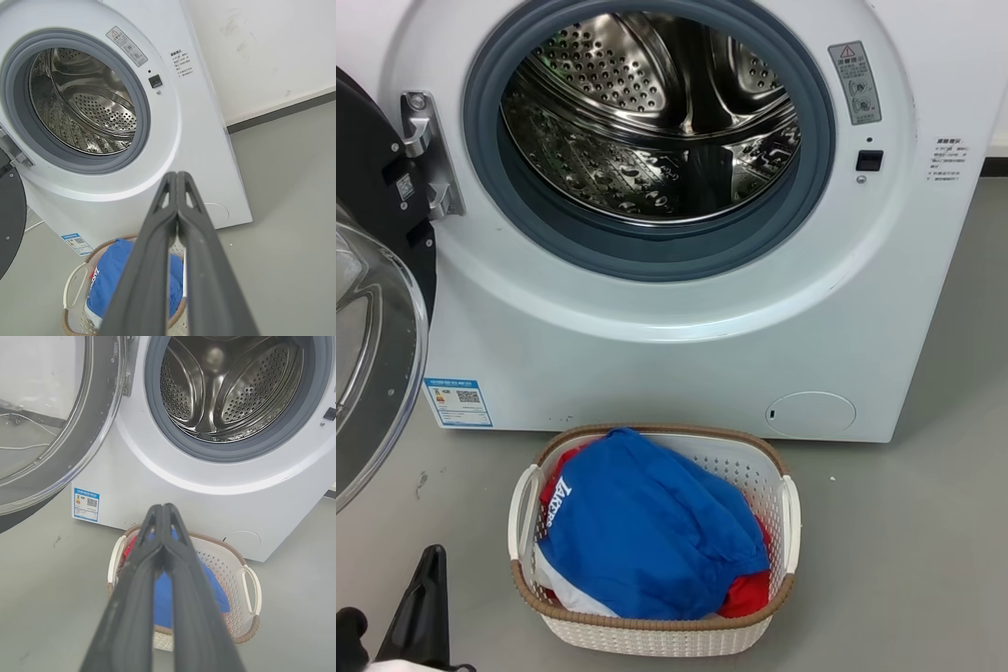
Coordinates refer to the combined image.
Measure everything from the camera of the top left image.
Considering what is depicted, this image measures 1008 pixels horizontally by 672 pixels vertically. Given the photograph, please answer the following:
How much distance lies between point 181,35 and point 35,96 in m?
0.425

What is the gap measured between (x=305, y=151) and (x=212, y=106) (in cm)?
55.6

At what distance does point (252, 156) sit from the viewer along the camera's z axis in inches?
36.77

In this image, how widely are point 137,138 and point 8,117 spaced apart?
0.310 meters

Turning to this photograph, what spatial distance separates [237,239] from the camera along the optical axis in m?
0.663

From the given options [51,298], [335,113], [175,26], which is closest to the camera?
[175,26]

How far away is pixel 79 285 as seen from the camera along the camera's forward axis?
0.579 meters

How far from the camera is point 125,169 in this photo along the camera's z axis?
59.8 cm

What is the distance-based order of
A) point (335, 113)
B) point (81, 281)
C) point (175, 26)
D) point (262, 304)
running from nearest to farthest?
1. point (175, 26)
2. point (262, 304)
3. point (81, 281)
4. point (335, 113)

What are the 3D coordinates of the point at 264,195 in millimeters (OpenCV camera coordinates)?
(314, 88, 750)

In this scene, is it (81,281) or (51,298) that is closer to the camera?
(81,281)

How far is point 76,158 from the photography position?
2.083 feet

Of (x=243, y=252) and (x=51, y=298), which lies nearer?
(x=243, y=252)

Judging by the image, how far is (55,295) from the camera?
0.780 meters

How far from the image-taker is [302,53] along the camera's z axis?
0.899 metres

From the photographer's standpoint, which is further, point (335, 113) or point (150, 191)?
point (335, 113)

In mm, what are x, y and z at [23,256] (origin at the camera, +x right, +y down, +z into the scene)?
(-653, 396, 1043)

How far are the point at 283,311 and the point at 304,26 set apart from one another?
3.149 feet

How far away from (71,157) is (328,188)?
2.439 ft

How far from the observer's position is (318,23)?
833mm

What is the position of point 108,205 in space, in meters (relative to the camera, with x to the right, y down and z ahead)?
(-0.170, 0.105, 0.656)

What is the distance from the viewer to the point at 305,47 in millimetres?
884

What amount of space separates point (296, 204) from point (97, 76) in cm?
78.7
